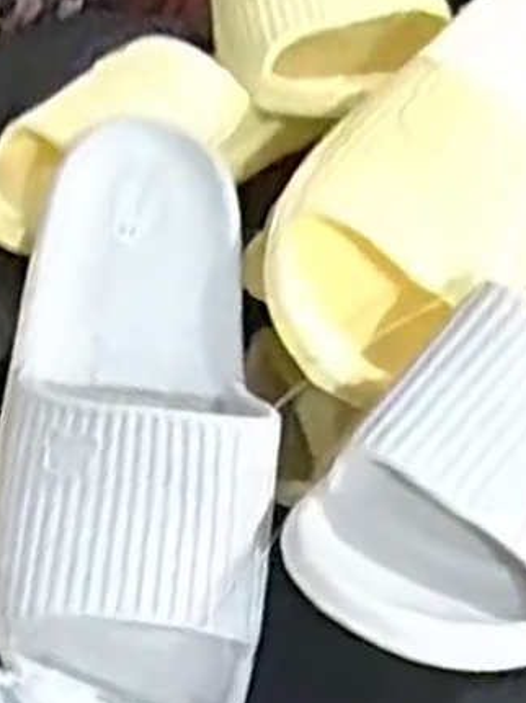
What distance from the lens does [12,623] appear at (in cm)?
50.1

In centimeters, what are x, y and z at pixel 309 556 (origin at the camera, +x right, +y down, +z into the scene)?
(1.7, 7.4, 46.7)

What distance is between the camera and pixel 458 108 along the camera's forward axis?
0.573 m

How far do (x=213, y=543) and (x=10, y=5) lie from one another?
0.664 metres

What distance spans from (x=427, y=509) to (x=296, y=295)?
0.363 ft

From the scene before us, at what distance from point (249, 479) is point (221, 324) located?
0.306 feet

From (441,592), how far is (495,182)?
0.185 meters

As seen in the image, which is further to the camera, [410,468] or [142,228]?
[142,228]

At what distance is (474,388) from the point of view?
48.7 cm

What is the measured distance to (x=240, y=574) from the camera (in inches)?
19.68

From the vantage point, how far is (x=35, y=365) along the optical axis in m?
0.552

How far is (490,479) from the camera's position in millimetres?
473

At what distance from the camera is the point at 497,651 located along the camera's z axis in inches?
18.01

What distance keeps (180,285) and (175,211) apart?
0.032 metres

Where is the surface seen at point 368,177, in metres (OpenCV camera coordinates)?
(0.042, -0.069, 0.554)

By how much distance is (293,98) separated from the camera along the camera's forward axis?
64.9 centimetres

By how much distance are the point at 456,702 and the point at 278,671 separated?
2.90 inches

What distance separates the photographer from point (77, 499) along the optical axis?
1.634 ft

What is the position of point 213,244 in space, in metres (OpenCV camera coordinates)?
(-0.022, -0.046, 0.578)
